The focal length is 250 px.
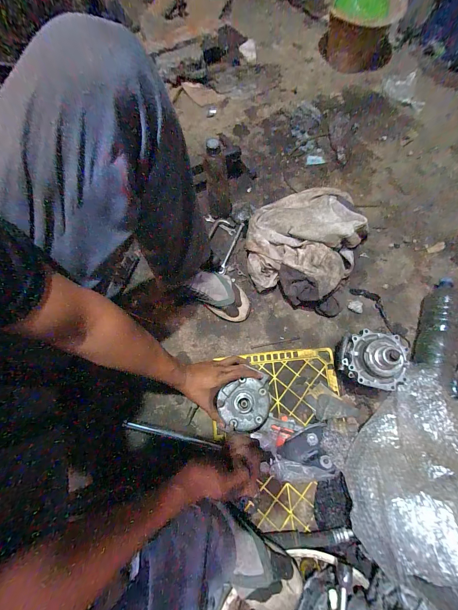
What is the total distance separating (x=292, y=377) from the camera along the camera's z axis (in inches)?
25.65

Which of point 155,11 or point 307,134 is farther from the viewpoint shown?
point 155,11

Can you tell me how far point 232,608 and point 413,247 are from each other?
1.001 metres

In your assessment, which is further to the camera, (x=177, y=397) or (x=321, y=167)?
(x=321, y=167)

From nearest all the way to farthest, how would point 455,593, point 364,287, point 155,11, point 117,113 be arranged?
point 117,113 → point 455,593 → point 364,287 → point 155,11

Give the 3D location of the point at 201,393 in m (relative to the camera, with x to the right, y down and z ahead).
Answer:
(-0.053, 0.181, 0.505)

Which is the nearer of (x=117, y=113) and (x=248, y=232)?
(x=117, y=113)

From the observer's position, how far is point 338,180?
2.681ft

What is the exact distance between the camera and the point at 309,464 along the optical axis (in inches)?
21.89

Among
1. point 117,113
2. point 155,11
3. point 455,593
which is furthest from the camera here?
point 155,11

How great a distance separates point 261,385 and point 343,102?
100.9cm

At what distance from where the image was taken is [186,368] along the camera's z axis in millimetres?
517

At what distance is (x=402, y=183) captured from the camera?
0.789 meters

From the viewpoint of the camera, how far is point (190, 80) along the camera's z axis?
95.5 centimetres

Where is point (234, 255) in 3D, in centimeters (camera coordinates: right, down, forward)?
(2.3, -14.2, 74.8)

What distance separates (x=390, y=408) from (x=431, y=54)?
1279 mm

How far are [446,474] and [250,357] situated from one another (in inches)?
17.76

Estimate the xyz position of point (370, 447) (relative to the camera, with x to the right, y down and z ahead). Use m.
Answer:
(0.320, 0.320, 0.532)

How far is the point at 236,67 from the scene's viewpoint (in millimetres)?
958

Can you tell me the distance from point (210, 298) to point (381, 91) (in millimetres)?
962

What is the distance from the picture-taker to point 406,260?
72.0cm

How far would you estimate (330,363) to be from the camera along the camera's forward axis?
0.643 m

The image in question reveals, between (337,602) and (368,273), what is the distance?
28.79 inches
